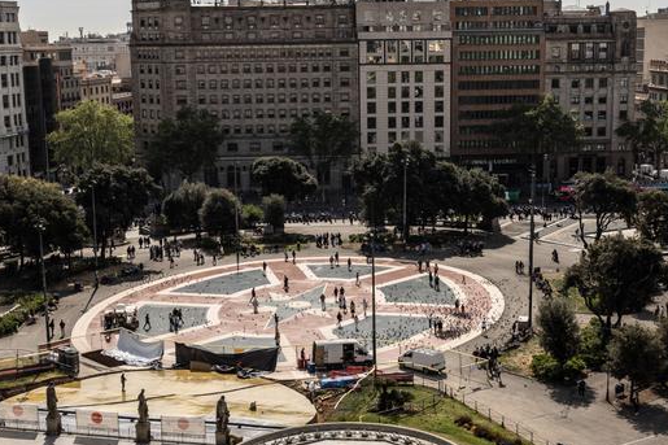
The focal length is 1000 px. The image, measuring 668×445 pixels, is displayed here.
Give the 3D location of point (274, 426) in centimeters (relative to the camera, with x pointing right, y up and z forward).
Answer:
(-308, -1058, 5173)

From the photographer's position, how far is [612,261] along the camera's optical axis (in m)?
65.2

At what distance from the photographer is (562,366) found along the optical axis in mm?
60849

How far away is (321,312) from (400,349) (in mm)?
11582

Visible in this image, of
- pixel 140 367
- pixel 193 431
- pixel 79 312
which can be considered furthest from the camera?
pixel 79 312

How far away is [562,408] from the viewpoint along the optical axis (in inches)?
2242

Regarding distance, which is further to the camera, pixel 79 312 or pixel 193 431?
pixel 79 312

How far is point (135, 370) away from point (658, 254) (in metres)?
34.8

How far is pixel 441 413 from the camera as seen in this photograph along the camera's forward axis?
54524mm

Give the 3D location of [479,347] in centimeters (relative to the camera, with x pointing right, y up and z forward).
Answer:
(990, -851, 6774)

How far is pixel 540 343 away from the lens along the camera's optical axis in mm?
66529

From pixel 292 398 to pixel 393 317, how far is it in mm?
20630

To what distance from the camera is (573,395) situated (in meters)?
59.1

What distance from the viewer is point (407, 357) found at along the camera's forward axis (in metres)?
63.7

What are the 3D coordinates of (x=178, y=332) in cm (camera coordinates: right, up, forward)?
(-1119, -799, 7223)

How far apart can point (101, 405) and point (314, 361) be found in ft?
47.2

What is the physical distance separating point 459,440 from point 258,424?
10395mm

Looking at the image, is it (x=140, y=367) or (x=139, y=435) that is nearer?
(x=139, y=435)

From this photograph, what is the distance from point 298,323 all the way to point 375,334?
37.3ft

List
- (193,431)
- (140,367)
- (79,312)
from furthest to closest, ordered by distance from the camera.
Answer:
(79,312), (140,367), (193,431)

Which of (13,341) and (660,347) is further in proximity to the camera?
(13,341)

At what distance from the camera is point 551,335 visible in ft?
202

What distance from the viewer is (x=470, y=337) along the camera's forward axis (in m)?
70.4
